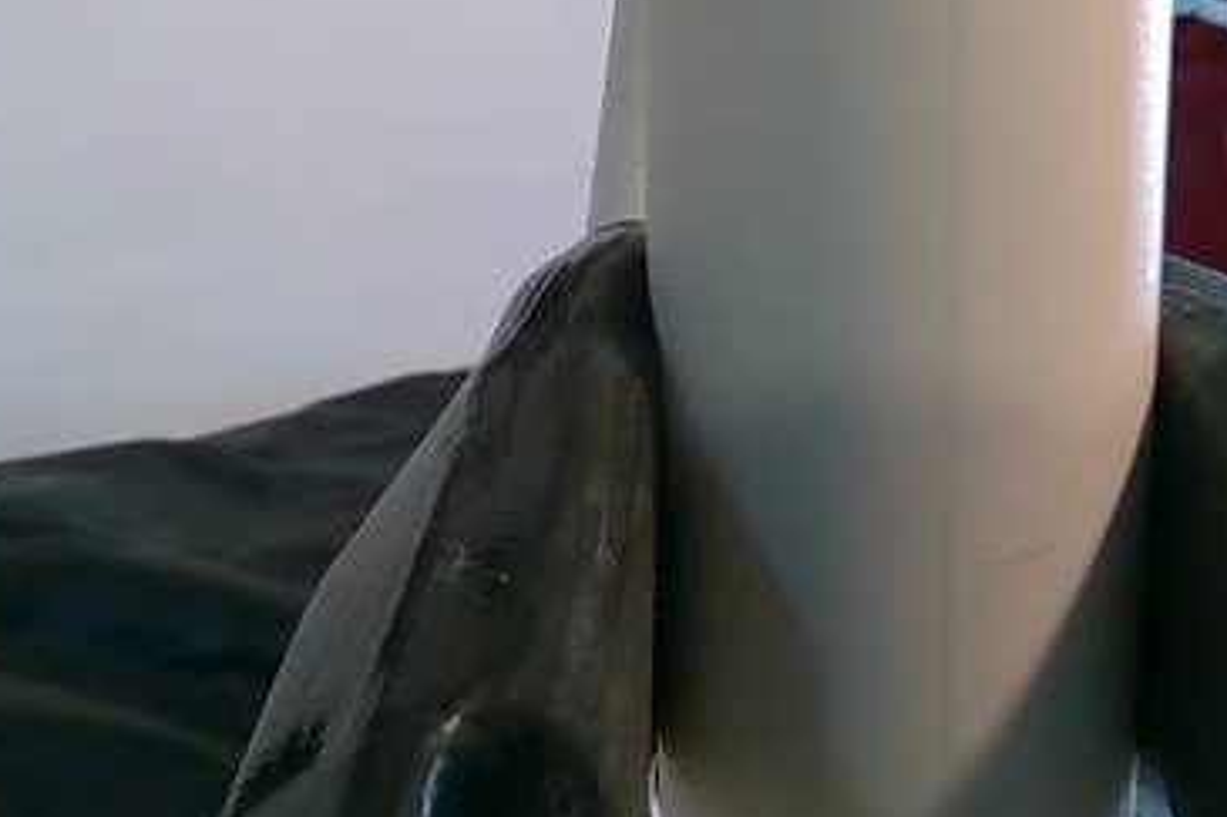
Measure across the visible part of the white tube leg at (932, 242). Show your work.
Physical span ≈ 2.8 cm
Opposite edges: (653, 242), (1158, 242)
Span in the image = 1158 - 653 = 505 px
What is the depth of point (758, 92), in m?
0.071
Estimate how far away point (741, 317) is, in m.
0.072
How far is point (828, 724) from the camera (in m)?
0.073
